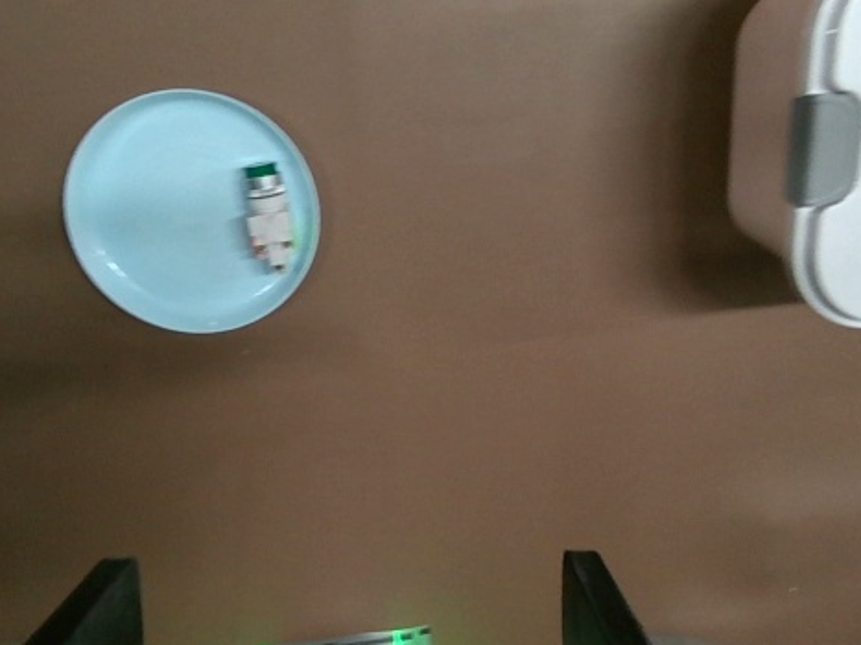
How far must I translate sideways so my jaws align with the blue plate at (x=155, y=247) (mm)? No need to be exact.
177 left
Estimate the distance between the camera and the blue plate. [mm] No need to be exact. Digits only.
545
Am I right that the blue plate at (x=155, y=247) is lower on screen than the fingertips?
no
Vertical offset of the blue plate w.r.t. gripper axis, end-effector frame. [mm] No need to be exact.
69 up
